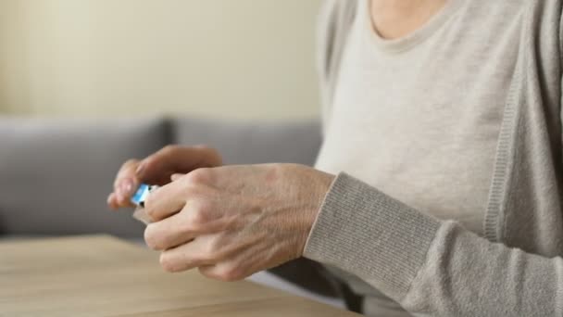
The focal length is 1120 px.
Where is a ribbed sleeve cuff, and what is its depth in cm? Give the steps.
Position in the image: (370, 235)
Endpoints: (320, 209), (422, 263)
Size in pixels = √((422 − 320)² + (263 − 209)²) = 115 px
True size ≈ 7.4 cm
Distance from the camera = focal length × true size ÷ size in pixels = 1120 × 7.4 ÷ 115 = 72.1 cm
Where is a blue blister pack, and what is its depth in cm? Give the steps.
Position in the image: (141, 202)
Endpoints: (140, 221), (143, 183)
Size in pixels = √((143 − 140)² + (221 − 183)²) = 38 px
True size ≈ 2.6 cm
Distance from the camera = focal length × true size ÷ size in pixels = 1120 × 2.6 ÷ 38 = 76.6 cm
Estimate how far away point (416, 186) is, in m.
0.867
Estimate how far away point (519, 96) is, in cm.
80.1
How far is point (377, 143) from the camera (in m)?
0.927
